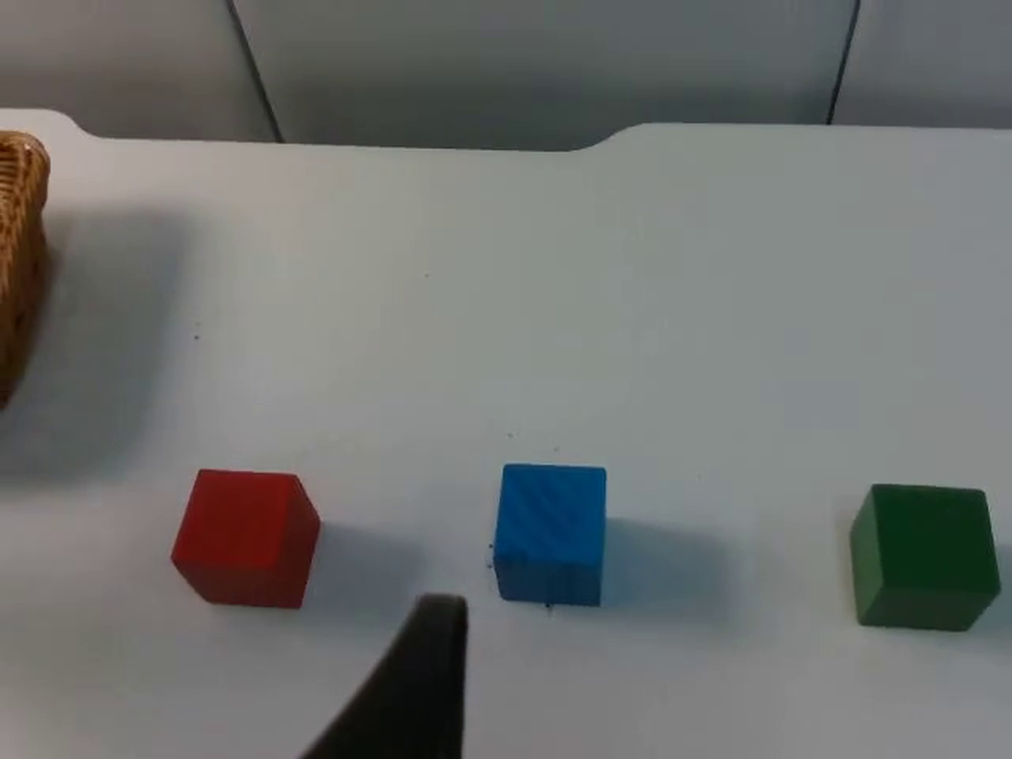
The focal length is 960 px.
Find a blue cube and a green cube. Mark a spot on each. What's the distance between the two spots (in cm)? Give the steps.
Blue cube: pixel (554, 533), depth: about 43.4 cm
Green cube: pixel (927, 554), depth: about 41.5 cm
Difference across the image: about 15.8 cm
Depth difference = 43.4 - 41.5 = 1.9 cm
Distance = sqrt(difference across the image^2 + depth difference^2) = sqrt(15.8^2 + 1.9^2) = 15.9 cm
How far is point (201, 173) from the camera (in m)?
0.665
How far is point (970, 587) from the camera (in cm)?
40.6
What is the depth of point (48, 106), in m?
0.760
